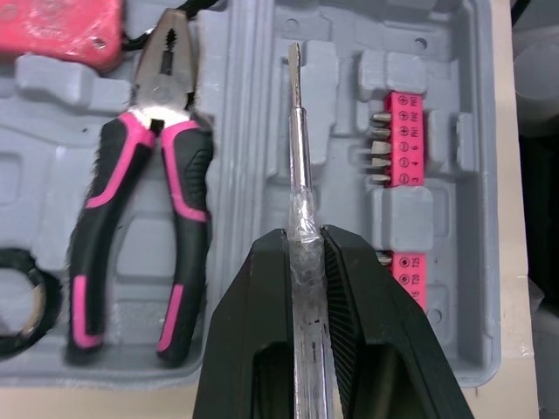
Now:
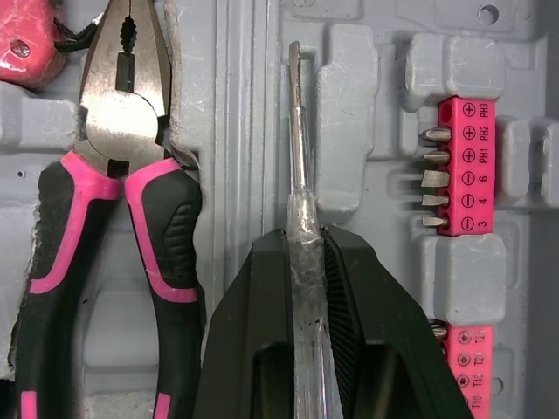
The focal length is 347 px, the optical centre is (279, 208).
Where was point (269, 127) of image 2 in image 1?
[263, 103]
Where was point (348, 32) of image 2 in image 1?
[319, 46]
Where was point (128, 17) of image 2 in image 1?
[172, 28]
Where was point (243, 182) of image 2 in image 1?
[243, 138]
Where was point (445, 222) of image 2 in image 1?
[388, 178]
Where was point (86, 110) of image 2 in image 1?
[137, 86]
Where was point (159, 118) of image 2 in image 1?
[188, 93]
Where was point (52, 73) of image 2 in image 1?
[116, 63]
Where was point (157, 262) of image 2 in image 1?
[179, 189]
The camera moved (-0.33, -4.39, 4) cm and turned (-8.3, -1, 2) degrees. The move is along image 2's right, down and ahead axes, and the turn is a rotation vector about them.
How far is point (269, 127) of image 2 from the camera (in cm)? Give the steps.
In image 1: (263, 103)
Lens distortion: small
Without the rotation = (263, 103) rotated by (8.3, 1, -2) degrees = (264, 46)
Shift in y = 46 - 127 = -81 px
Pixels from centre = 46 - 208 = -162 px
Depth = (focal length * move down - pixels from centre * move ahead) / shift = (347 * (-4.39) - (-162) * 4) / (-81) = (-1523.33 - (-648)) / (-81) = -875.33 / (-81) = 10.8 cm
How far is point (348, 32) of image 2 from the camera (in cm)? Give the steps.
In image 1: (319, 46)
Lens distortion: small
Without the rotation = (319, 46) rotated by (8.3, 1, -2) degrees = (322, -22)
Shift in y = -22 - 32 = -54 px
Pixels from centre = -22 - 208 = -230 px
Depth = (focal length * move down - pixels from centre * move ahead) / shift = (347 * (-4.39) - (-230) * 4) / (-54) = (-1523.33 - (-920)) / (-54) = -603.33 / (-54) = 11.2 cm
